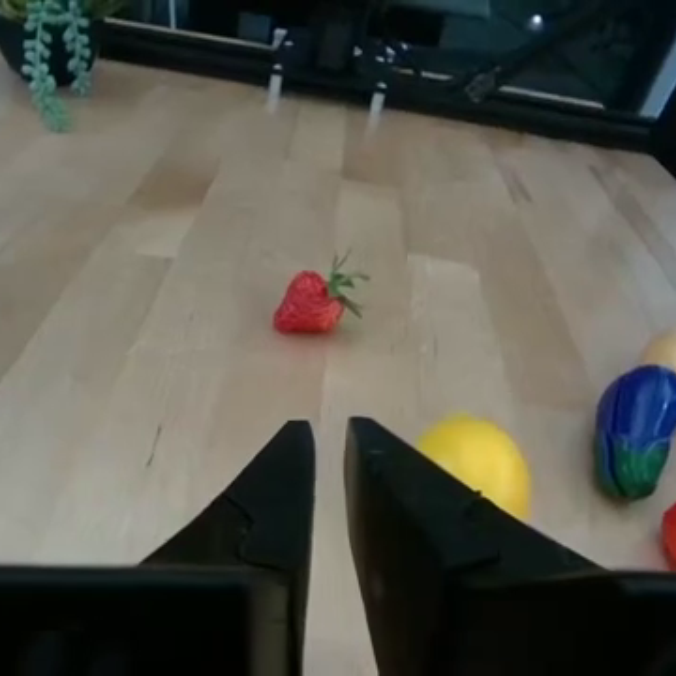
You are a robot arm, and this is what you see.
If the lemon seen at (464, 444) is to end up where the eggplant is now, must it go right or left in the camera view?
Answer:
right
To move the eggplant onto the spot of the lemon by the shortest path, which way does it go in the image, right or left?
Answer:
left
